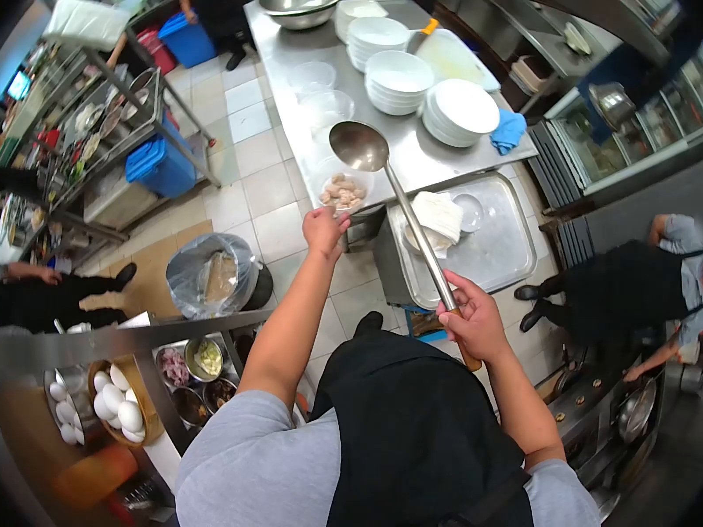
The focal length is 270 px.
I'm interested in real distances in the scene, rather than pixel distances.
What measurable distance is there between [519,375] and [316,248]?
1.412ft

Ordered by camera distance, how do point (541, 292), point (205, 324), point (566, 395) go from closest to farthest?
point (205, 324), point (566, 395), point (541, 292)

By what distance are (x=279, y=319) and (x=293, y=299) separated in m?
0.042

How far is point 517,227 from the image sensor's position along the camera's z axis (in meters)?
0.761

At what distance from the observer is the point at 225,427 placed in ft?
0.751

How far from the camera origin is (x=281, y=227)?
1582 mm

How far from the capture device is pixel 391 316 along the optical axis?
1.478m

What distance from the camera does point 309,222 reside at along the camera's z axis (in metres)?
0.561

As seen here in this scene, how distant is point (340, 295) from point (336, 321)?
0.149 metres

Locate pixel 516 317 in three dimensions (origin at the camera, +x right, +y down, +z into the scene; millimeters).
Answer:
(1071, 354, 1498)

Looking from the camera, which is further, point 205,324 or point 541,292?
point 541,292

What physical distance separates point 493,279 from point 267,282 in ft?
3.836

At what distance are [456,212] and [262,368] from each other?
528mm

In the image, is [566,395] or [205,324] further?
[566,395]

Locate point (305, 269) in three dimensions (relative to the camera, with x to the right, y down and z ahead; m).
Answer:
(-0.085, 0.011, 0.493)

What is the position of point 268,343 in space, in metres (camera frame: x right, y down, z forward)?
(-0.136, 0.132, 0.414)

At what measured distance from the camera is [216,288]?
4.017 feet

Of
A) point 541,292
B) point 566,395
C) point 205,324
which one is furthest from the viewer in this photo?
point 541,292

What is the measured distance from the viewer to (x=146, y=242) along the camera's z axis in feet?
5.274

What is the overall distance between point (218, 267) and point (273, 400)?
1.075 meters

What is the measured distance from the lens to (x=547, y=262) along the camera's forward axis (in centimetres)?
153.9

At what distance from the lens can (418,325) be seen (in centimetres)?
112.4
